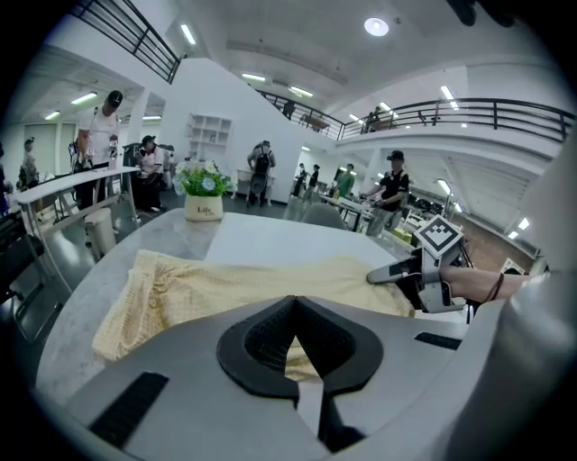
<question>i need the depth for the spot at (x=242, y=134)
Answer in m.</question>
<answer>2.893m</answer>
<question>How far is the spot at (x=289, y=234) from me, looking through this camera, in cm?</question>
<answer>47.7cm</answer>
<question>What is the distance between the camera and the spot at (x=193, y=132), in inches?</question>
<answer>97.8in</answer>
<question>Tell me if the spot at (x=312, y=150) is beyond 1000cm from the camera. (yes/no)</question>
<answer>No</answer>
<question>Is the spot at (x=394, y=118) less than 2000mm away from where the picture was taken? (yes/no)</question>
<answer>No</answer>
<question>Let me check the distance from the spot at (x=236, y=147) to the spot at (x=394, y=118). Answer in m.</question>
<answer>4.375m</answer>
